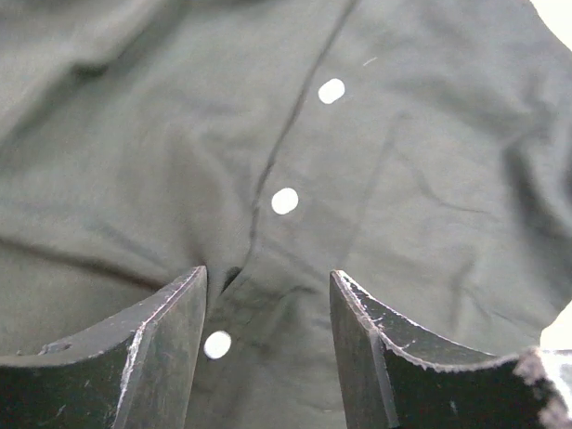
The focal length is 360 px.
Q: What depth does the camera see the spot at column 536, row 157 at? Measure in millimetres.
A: That's 272 mm.
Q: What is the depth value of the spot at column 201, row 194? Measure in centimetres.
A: Depth: 17.2 cm.
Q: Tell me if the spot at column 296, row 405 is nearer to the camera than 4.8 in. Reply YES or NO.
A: NO
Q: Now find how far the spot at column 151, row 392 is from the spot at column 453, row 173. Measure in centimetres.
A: About 22.2 cm.
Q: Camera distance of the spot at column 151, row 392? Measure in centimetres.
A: Looks like 8.6 cm.
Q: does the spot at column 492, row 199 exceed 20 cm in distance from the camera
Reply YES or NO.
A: YES
